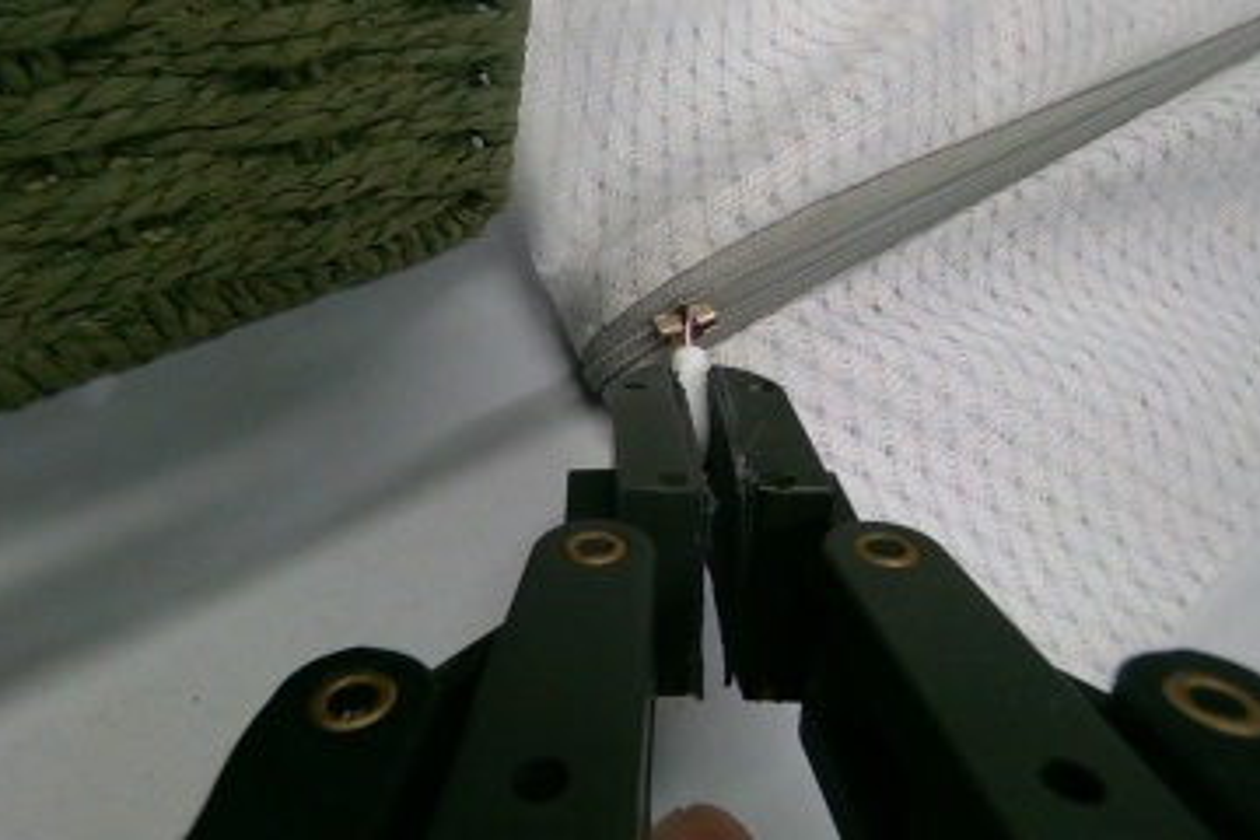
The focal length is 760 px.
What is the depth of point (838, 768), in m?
0.067
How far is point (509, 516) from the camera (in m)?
0.112
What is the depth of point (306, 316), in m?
0.118
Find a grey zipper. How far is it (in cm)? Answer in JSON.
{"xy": [845, 229], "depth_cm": 12.2}
